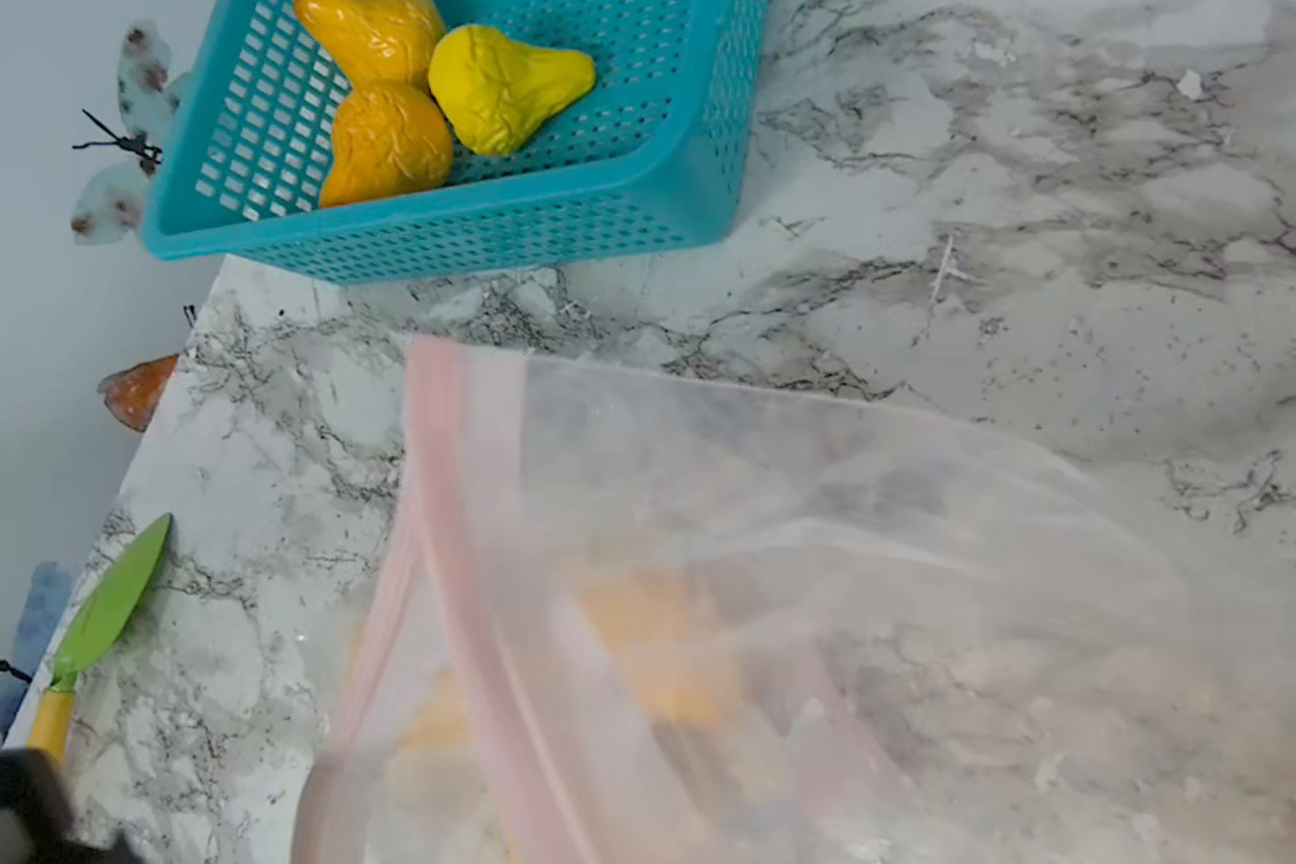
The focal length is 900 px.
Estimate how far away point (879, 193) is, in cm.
40.7
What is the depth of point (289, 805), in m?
0.457
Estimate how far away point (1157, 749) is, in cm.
29.1
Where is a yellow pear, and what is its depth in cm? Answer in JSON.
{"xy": [506, 85], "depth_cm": 48.1}
